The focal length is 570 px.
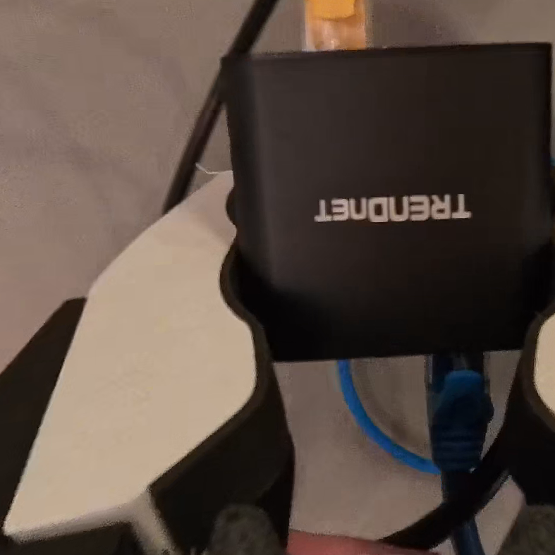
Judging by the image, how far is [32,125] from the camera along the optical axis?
0.24 m

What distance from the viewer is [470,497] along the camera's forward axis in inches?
4.33

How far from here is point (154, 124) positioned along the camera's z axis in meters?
0.24

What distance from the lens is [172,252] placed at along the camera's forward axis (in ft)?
0.34

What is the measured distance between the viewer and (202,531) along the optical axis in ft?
0.25

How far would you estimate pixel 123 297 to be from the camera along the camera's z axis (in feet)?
0.31

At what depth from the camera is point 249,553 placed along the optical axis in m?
0.06

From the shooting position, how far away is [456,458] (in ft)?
0.36
